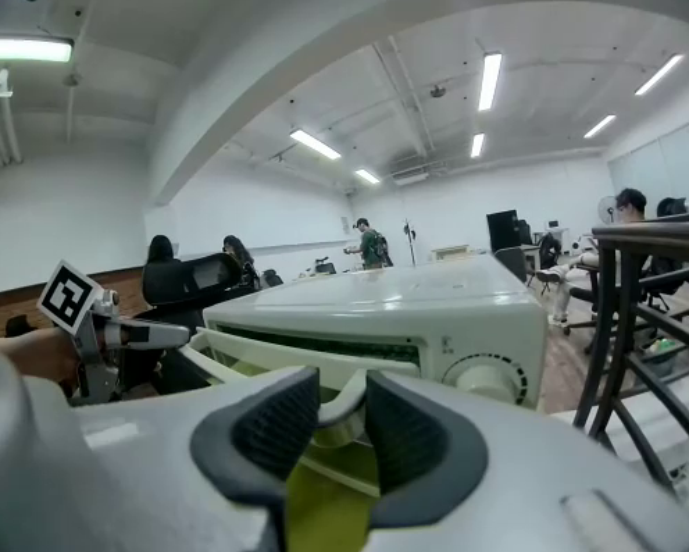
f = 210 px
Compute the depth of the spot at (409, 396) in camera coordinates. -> 0.08 meters
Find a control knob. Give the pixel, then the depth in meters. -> (478, 378), 0.10 meters
